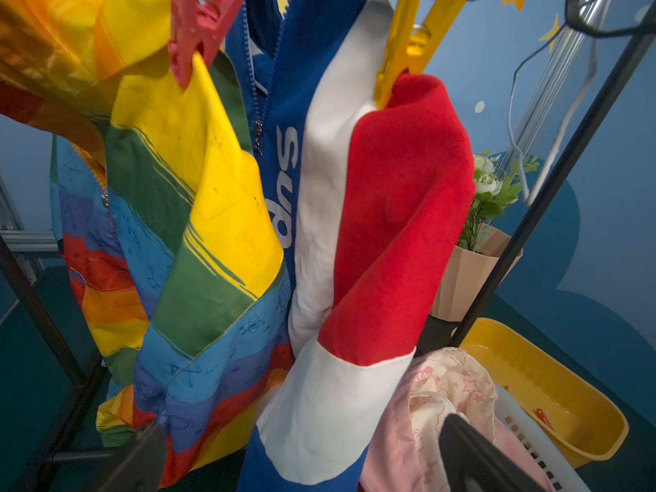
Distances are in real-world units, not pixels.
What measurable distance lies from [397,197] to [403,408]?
0.709 ft

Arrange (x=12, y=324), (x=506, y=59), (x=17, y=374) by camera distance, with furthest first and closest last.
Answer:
(x=506, y=59) > (x=12, y=324) > (x=17, y=374)

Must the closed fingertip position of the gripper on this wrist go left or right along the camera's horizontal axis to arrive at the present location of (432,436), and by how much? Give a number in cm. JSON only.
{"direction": "right", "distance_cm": 10.5}

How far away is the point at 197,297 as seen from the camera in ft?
0.47

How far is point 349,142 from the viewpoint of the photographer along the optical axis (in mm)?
139

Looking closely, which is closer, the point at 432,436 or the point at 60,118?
the point at 60,118

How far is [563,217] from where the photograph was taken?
0.69m

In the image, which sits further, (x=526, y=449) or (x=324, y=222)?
(x=526, y=449)

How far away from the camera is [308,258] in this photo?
181mm

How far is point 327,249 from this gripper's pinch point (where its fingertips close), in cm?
9.8

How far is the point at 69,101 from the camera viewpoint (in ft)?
0.48

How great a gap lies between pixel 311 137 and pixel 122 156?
0.12 metres

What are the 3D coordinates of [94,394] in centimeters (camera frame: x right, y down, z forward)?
(-32.2, 19.1, 33.8)

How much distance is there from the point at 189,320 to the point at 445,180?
14.3 centimetres

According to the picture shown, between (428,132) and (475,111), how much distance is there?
731mm

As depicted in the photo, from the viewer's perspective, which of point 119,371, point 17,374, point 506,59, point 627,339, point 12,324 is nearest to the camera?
point 119,371

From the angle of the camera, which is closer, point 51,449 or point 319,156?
point 319,156

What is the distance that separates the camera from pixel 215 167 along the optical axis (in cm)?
12.4

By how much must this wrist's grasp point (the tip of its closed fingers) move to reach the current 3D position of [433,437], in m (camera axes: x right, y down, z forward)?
(0.106, 0.110, 0.165)

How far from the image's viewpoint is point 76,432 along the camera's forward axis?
0.985 ft

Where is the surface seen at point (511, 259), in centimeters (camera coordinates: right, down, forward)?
(23.6, 1.8, 38.4)

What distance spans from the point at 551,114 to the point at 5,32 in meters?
0.93

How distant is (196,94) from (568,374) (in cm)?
66.9

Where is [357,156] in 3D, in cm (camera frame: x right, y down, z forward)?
(1.4, -4.0, 13.9)

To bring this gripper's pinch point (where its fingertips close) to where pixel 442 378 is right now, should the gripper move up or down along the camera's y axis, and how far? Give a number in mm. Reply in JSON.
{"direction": "down", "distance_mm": 88}

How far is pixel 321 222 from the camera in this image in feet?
0.55

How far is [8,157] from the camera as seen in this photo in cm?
44.9
